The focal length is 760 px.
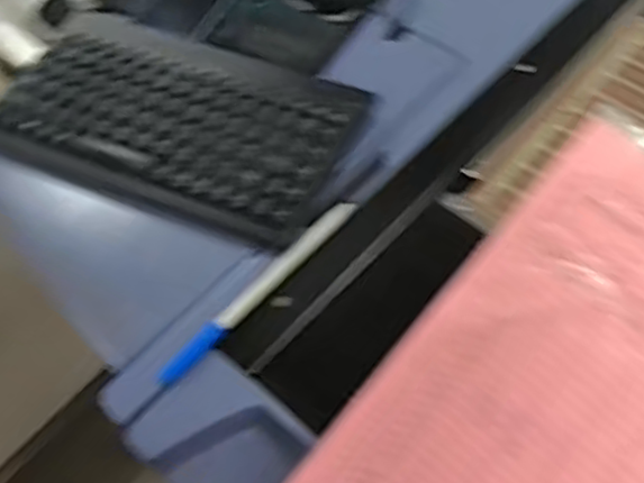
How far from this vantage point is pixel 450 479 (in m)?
0.36

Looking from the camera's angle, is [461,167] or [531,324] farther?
[461,167]

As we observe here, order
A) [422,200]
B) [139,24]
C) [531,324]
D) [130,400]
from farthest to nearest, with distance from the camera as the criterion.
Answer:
[139,24] → [422,200] → [130,400] → [531,324]

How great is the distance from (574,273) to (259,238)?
0.853ft

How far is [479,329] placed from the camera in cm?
35.9

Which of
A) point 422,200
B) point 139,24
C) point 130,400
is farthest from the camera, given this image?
point 139,24

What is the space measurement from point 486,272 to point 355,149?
0.24 m

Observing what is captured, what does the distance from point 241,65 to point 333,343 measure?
0.24 meters

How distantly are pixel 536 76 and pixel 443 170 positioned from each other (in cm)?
12.4

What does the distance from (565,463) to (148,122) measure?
1.321 ft

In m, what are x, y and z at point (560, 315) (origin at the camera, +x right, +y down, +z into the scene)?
(0.114, 0.035, 0.353)

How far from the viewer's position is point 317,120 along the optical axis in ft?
1.92

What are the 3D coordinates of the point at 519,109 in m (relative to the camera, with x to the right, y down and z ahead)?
(0.159, -0.106, 0.592)

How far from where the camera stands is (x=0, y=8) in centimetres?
121.0

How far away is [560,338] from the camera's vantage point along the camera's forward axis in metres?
0.35

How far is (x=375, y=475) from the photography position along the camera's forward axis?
0.36 m

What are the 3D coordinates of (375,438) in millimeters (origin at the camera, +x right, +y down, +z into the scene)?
(27, 93, 366)

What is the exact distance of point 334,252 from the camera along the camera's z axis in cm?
54.3

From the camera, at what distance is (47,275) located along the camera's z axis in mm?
642

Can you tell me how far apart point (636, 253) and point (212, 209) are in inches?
12.39

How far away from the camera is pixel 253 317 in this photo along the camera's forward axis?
1.716ft

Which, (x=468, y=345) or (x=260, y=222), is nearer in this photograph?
(x=468, y=345)

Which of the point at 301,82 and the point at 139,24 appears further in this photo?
the point at 139,24
